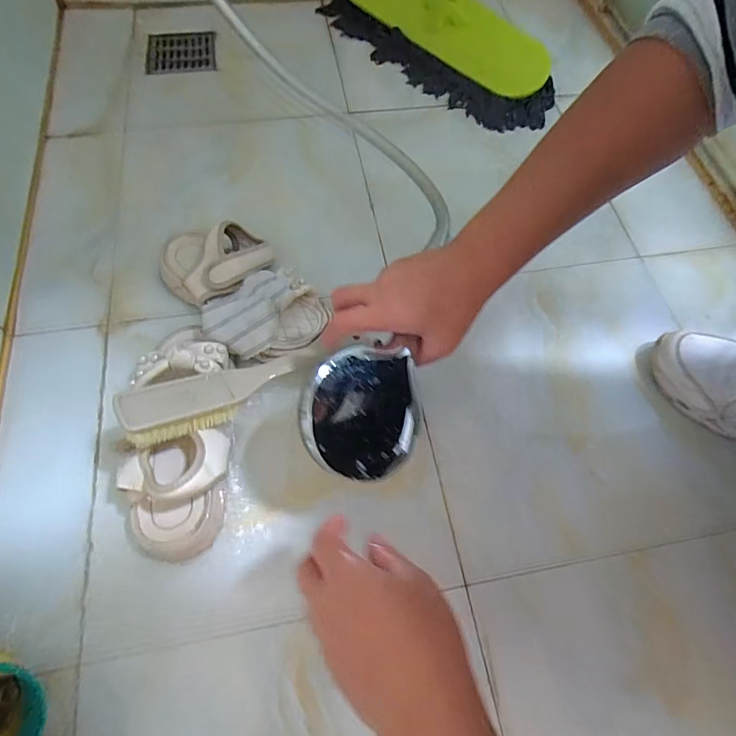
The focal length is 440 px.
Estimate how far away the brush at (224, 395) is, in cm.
38.0
